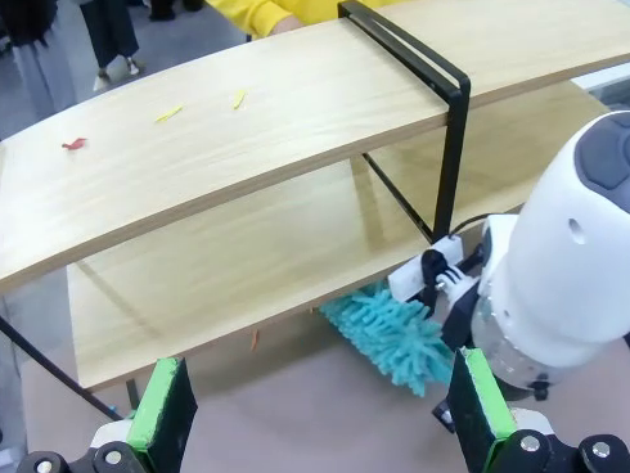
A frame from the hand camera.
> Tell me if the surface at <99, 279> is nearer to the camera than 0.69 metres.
yes
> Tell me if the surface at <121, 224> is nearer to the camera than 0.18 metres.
no
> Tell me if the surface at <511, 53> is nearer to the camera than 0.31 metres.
no
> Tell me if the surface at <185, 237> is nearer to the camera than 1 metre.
yes
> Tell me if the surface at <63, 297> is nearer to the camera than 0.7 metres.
no
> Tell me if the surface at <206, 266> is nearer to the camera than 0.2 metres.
no
